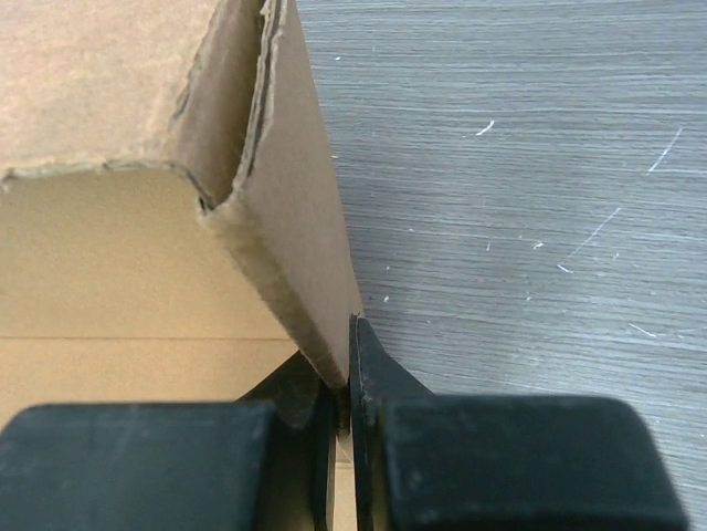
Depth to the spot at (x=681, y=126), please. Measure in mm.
225
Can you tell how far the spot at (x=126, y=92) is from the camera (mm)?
60
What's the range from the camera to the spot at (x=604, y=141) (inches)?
9.1
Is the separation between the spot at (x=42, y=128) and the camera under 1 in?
No.
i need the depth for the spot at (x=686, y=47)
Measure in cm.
22.9
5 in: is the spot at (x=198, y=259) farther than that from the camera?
Yes.
